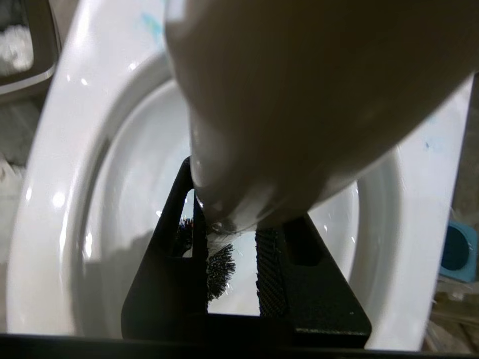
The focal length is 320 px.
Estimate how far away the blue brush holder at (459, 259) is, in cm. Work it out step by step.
Physical span ≈ 10.3 cm
Endpoints: (456, 281), (466, 225)
Span in the image = √((466 − 456)² + (281 − 225)²) = 57 px
Depth = focal length × physical span / span in the image = 320 × 10.3 / 57 = 57.8 cm
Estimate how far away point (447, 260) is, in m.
0.572
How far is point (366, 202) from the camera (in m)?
0.352
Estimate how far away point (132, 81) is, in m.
0.292
